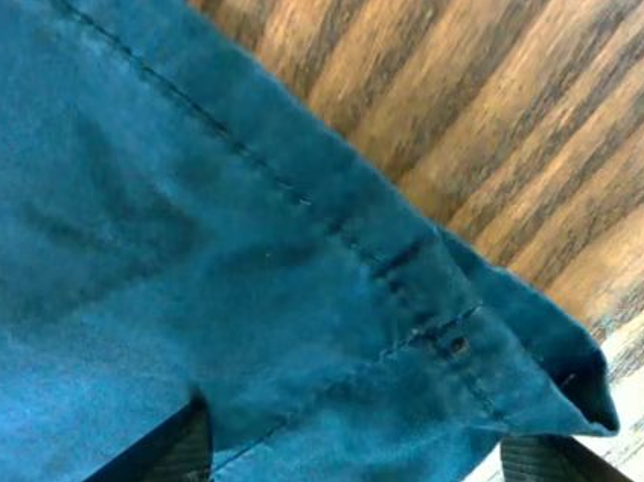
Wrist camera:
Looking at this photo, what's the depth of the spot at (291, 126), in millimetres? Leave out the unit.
64

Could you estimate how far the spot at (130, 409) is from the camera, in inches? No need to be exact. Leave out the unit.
4

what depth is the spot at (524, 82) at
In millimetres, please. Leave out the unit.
59

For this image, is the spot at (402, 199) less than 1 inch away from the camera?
No

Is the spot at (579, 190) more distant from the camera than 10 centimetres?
No

